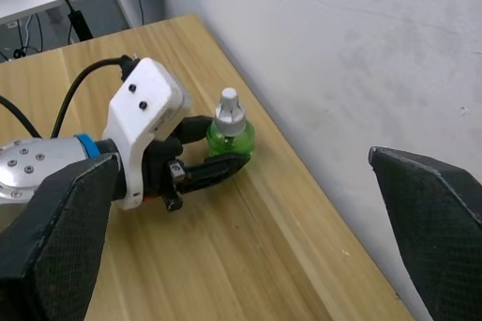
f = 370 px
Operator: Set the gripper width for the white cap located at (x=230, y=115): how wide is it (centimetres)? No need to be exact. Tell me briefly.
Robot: The white cap located at (x=230, y=115) is roughly 2 centimetres across.
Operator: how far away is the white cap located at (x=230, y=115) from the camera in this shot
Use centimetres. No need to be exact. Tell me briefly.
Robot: From the viewpoint of this photo, the white cap located at (x=230, y=115) is 30 centimetres away.
